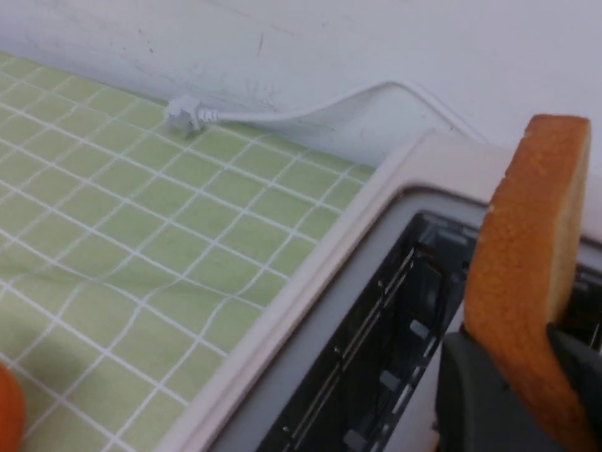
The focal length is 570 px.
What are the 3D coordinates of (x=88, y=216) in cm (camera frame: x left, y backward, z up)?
(18.4, -48.9, 0.8)

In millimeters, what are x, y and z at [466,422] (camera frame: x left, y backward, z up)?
(-23, -81, -28)

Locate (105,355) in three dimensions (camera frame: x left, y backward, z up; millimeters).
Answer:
(134, -385, -89)

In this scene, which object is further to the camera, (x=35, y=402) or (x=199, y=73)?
(x=199, y=73)

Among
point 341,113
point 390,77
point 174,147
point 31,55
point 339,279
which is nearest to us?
point 339,279

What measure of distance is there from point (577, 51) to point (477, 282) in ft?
0.980

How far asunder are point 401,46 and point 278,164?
0.504ft

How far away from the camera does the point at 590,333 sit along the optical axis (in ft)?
0.644

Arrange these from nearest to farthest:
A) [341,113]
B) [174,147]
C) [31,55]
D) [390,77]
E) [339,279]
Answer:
[339,279]
[390,77]
[341,113]
[174,147]
[31,55]

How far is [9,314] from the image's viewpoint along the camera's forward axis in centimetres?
41.3

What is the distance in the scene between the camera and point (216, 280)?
0.427 meters

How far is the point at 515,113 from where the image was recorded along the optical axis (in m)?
0.419

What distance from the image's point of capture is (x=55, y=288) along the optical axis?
42.9 centimetres

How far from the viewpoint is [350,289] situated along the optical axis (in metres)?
0.210

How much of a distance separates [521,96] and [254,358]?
1.018ft

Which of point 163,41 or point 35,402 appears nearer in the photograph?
point 35,402

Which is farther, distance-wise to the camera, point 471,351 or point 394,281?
point 394,281

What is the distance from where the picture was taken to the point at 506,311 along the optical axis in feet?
0.399

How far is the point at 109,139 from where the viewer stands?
1.880 ft

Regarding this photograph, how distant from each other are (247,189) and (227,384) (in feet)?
1.100

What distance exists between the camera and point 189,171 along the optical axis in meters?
0.526

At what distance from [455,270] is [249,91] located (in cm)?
37.6

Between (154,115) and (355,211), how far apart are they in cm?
41.9
